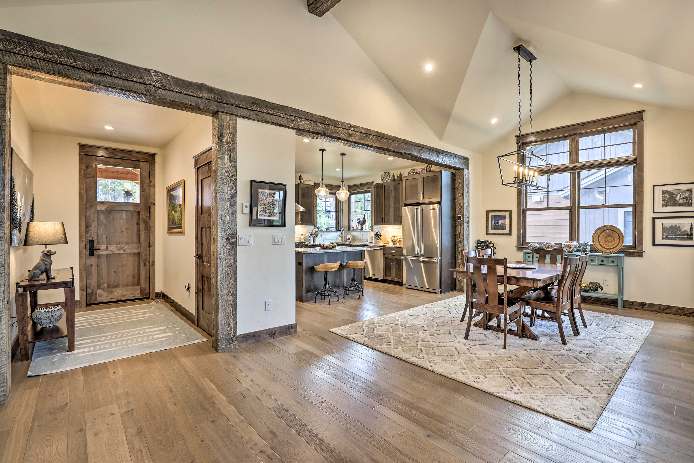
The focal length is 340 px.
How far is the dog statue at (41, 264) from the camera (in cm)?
353.7
